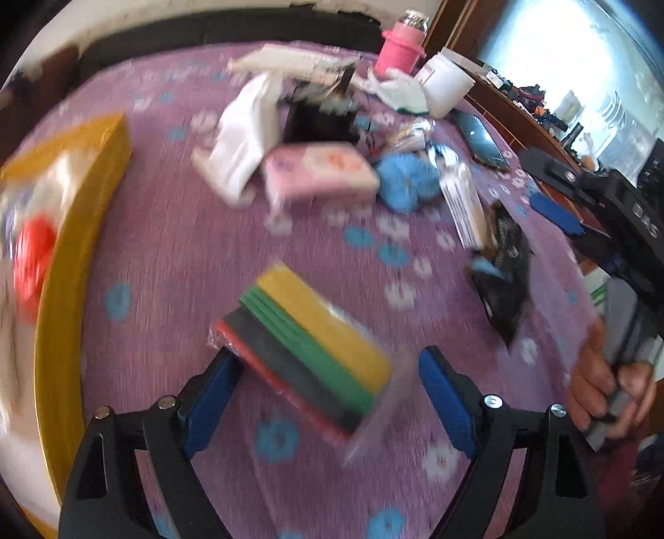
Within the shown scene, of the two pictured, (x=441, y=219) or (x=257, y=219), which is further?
(x=441, y=219)

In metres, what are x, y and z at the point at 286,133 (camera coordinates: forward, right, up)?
(0.199, -0.040, 0.130)

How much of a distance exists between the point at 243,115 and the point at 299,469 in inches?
8.27

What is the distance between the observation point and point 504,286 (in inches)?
5.75

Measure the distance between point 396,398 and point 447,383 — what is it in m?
0.057

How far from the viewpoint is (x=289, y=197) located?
0.152 meters

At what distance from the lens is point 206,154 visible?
180 millimetres

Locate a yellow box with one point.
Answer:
(75, 257)

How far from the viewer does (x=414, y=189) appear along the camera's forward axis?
0.583 ft

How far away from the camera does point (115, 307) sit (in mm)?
108

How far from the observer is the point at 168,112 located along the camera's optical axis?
201 mm

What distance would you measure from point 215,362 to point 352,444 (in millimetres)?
78

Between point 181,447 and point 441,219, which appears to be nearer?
point 181,447

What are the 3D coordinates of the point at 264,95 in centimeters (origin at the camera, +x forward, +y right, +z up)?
(13.5, -4.4, 12.3)

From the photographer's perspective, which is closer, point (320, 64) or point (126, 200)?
point (126, 200)

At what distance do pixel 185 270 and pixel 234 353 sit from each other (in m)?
0.062

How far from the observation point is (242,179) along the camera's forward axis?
0.154 metres

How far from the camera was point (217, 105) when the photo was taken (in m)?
0.221
